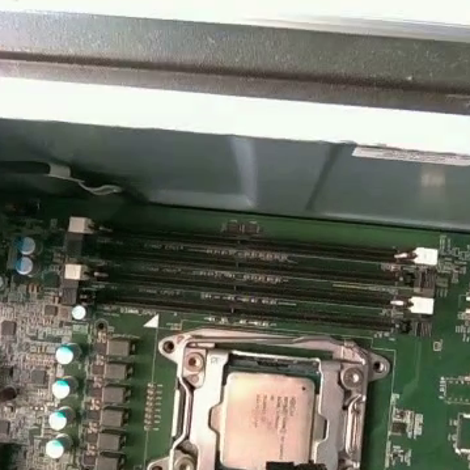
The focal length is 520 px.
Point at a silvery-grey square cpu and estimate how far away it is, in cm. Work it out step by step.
Location: (267, 418)
Opposite edges: (216, 419), (311, 426)
Apparent span = sqrt((311 - 216)^2 + (426 - 419)^2) = 95 px
Real span ≈ 4.1 cm
Distance = focal length * real span / apparent span = 520 * 4.1 / 95 = 22.4 cm
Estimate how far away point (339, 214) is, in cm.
21.2
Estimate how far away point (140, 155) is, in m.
0.166
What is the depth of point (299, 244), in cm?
23.2
